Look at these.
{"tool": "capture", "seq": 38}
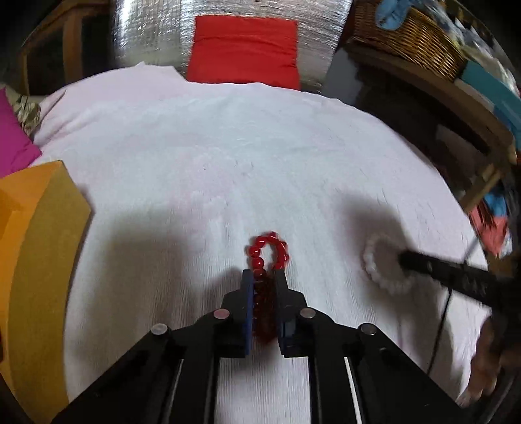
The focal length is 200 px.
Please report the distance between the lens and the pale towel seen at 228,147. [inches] 8.9 inches
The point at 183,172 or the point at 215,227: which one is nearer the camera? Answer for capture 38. The point at 215,227
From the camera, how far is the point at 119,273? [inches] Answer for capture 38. 4.8 inches
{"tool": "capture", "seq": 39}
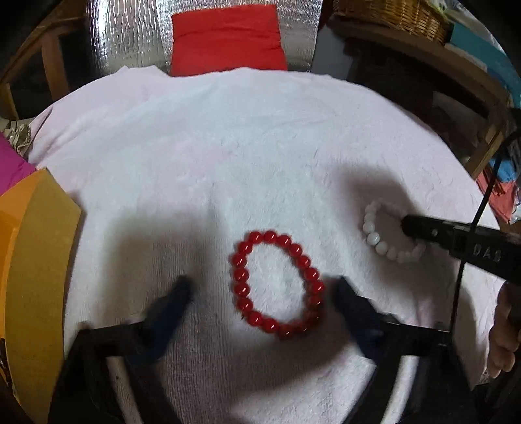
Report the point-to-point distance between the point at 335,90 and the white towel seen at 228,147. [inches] 13.5 inches
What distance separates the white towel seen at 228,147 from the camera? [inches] 7.4 inches
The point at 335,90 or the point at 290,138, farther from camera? The point at 335,90
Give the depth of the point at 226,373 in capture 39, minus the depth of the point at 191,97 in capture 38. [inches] -10.2 inches
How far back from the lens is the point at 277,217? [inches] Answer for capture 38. 6.8 inches
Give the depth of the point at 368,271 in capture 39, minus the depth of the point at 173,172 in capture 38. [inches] -2.6 inches
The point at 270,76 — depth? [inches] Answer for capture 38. 21.4 inches
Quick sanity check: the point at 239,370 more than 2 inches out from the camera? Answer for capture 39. Yes
